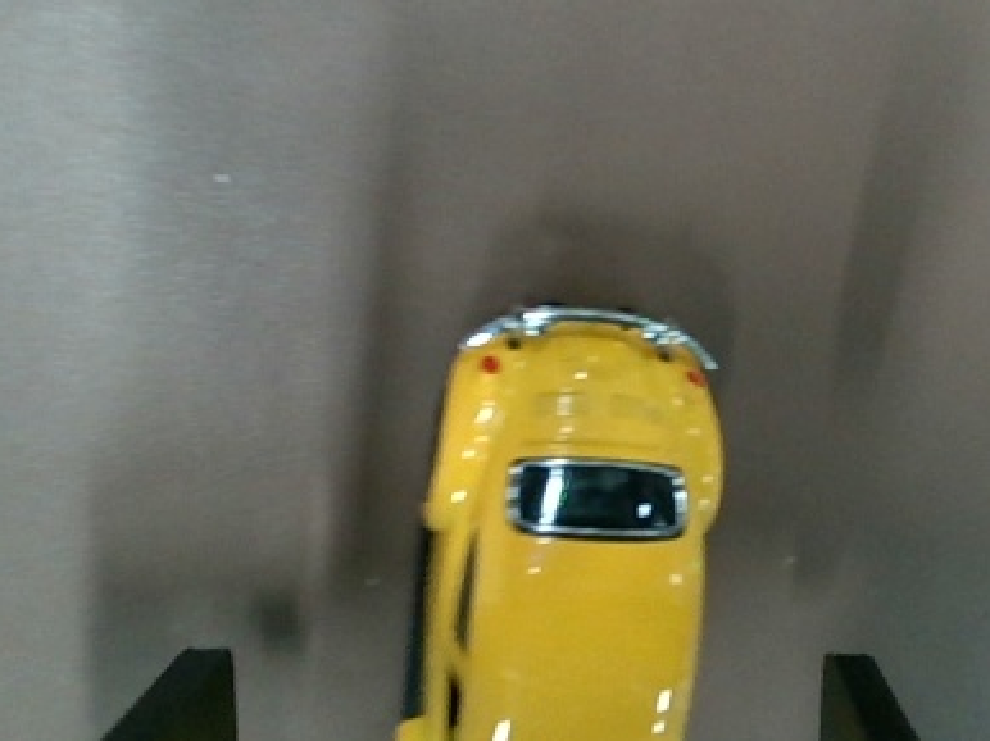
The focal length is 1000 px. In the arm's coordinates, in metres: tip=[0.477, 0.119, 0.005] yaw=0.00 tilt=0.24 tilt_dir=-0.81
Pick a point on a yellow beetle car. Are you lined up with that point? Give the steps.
Yellow beetle car: at (557, 608)
Where the gripper would land: (532, 674)
Gap right in the image ≈ 0.002 m
Gap up in the image ≈ 0.026 m
Image right, in the arm's axes = (cos(yaw), sin(yaw)) = (cos(0.00), sin(0.00)) = (1.000, 0.000)
Image up, in the arm's axes = (-sin(yaw), cos(yaw)) = (0.000, 1.000)
Move = gap right × image right + gap up × image up = 0.002 × (1.000, 0.000) + 0.026 × (0.000, 1.000) = (0.002, 0.026) m
Goal = tip + move = (0.477, 0.119) + (0.002, 0.026) = (0.479, 0.145) m
Distance to move = √(0.002² + 0.026²) = 0.026 m
Lined up (within 0.02 m)? 0.026 ≥ 0.02, so no
